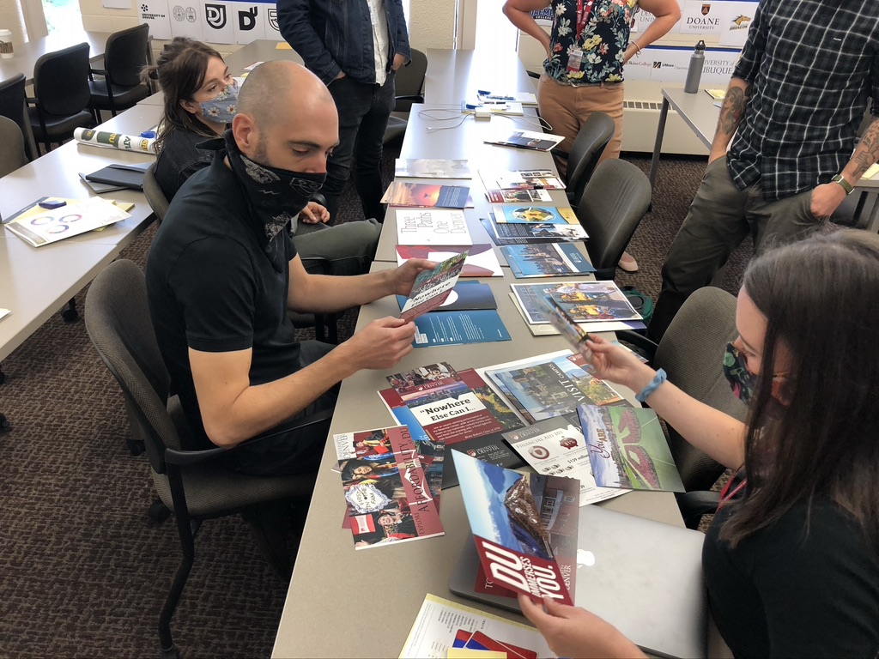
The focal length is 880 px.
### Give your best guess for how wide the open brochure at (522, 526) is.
0.19 m or so.

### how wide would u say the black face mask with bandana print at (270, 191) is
About 0.22 m across.

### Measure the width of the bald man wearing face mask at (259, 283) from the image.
Just about 0.56 m.

